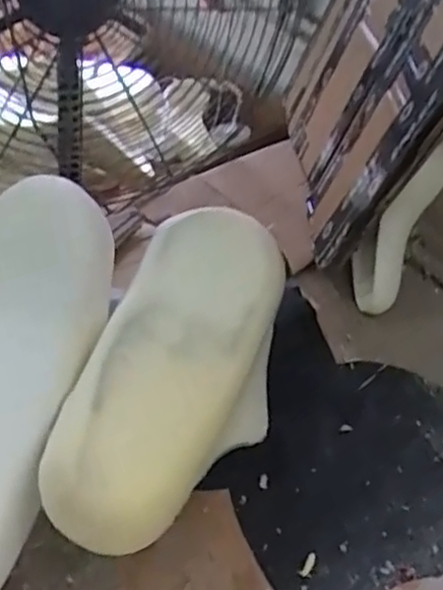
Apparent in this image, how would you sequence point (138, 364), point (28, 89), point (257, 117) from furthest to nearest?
point (257, 117) → point (28, 89) → point (138, 364)

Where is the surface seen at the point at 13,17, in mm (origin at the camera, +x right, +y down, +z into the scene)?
(-299, -397, 1021)

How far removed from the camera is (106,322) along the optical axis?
0.750 meters

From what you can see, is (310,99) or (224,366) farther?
(310,99)

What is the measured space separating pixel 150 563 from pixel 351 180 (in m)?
0.581

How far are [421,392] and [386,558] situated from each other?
22.8 cm

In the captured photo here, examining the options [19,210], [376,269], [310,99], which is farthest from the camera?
[310,99]

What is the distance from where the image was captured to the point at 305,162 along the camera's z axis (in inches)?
46.22

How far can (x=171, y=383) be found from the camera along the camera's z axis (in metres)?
0.698

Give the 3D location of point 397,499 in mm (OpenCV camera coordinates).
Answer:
(193, 225, 781)

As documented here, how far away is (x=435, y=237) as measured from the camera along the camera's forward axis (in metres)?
1.029

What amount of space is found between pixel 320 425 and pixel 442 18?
508mm

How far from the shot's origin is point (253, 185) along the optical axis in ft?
3.686

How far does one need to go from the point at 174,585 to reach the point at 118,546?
0.087 metres

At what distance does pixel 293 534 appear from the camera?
2.387ft

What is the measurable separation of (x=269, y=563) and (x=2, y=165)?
28.49 inches

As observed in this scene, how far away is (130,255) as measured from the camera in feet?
3.224

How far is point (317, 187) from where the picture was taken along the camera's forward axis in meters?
1.113

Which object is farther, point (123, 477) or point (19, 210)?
point (19, 210)

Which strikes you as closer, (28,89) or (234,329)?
(234,329)

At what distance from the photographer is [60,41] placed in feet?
3.516

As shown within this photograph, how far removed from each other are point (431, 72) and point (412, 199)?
150 mm

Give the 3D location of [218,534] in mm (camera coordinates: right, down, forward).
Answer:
(-2, 247, 715)
